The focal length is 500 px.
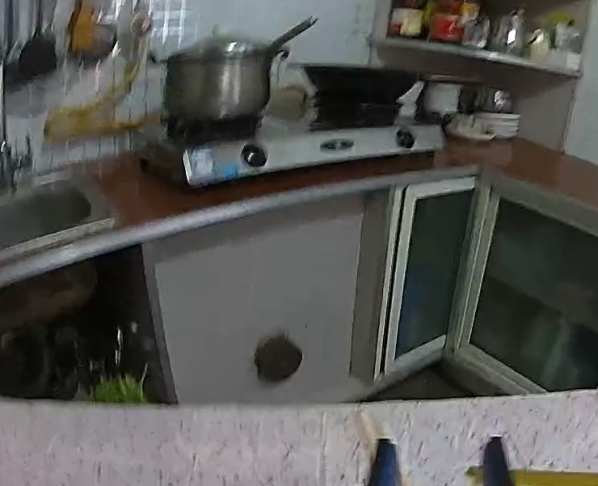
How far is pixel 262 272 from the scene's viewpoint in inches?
43.16

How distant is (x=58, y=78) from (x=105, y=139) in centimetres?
22.6

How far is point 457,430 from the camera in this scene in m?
0.400

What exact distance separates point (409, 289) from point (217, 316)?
56.5 cm

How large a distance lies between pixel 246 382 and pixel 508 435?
0.860 meters

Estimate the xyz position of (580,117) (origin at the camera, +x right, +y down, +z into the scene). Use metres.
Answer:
(0.966, -0.492, 1.552)

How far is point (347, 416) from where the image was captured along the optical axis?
1.372ft

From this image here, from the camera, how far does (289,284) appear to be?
1.157m

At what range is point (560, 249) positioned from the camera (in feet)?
3.864

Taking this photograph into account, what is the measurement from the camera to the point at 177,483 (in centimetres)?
35.0

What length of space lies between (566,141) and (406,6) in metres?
0.762

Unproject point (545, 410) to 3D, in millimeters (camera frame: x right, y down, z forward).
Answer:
(234, 159, 417)

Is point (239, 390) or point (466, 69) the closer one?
point (239, 390)

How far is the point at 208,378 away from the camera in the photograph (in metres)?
1.085

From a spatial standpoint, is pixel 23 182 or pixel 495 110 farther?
pixel 495 110

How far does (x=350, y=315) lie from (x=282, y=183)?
0.475 m

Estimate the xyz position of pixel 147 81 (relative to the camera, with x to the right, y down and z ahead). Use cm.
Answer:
(-43.7, -44.9, 129.4)

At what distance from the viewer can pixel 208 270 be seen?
99.8 centimetres

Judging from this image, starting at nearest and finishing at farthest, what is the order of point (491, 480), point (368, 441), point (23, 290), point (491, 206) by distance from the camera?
point (491, 480) → point (368, 441) → point (23, 290) → point (491, 206)

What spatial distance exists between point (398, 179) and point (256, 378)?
23.04 inches

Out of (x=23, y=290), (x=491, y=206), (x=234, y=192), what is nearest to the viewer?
(x=23, y=290)

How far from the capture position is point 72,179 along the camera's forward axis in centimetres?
109.7

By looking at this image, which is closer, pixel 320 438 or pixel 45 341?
pixel 320 438
